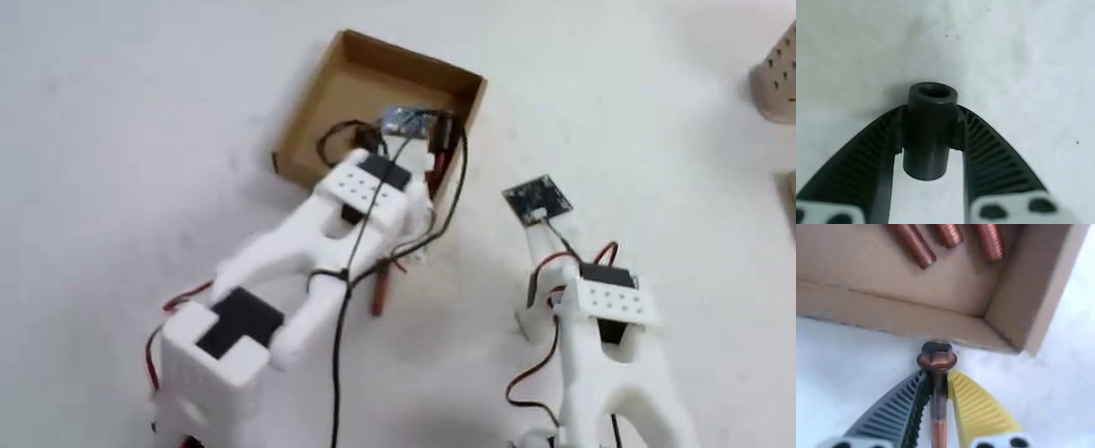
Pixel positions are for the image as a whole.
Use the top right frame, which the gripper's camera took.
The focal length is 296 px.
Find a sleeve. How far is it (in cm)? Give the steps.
Pixel: (932, 130)
Edges: (920, 179), (937, 83)
Span in pixels = √((937 − 920)² + (179 − 83)²) = 97 px
True span ≈ 4.3 cm
Distance from the camera = focal length × true span / span in pixels = 296 × 4.3 / 97 = 13.1 cm
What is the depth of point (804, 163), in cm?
15.2
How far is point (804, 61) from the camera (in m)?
0.133
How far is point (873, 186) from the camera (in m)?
0.088
